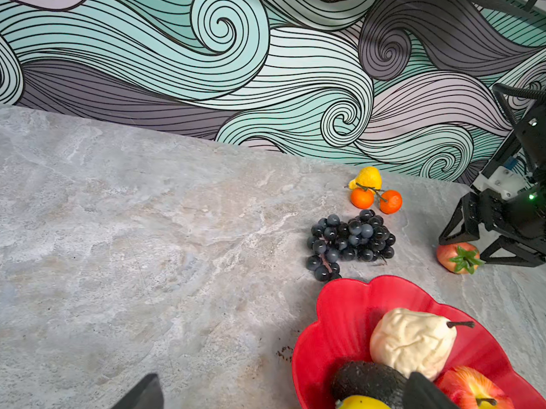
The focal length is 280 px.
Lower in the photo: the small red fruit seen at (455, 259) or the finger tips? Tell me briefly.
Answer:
The finger tips are lower in the photo.
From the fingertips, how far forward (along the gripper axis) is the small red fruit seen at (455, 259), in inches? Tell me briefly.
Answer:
Around 12 in to go.
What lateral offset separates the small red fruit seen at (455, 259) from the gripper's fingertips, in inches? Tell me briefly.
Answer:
Roughly 11 in to the right.
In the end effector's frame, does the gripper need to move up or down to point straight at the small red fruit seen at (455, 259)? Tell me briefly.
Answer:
Shift down.
